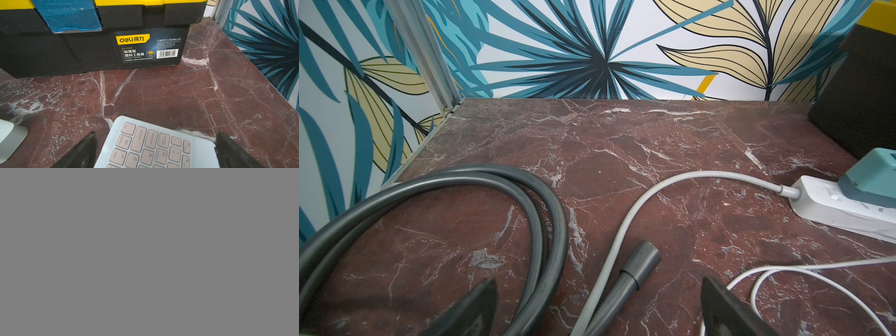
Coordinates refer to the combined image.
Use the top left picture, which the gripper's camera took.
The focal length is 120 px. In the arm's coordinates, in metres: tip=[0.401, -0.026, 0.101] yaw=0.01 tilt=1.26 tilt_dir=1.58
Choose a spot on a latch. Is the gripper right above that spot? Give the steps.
Latch: pixel (61, 3)
Where the gripper would land: (155, 160)
Error right in the image ≈ -0.110 m
Error up in the image ≈ 0.112 m
Image right, in the arm's axes = (cos(yaw), sin(yaw)) = (cos(0.01), sin(0.01)) = (1.000, 0.010)
Image up, in the arm's axes = (-sin(yaw), cos(yaw)) = (-0.010, 1.000)
Move = error right · image right + error up · image up = -0.110 · (1.000, 0.010) + 0.112 · (-0.010, 1.000) = (-0.111, 0.111) m
Goal = tip + move = (0.401, -0.026) + (-0.111, 0.111) = (0.290, 0.085) m
Distance to move = √((-0.111)² + 0.111²) = 0.157 m
Lined up (within 0.02 m)? 0.157 ≥ 0.02, so no
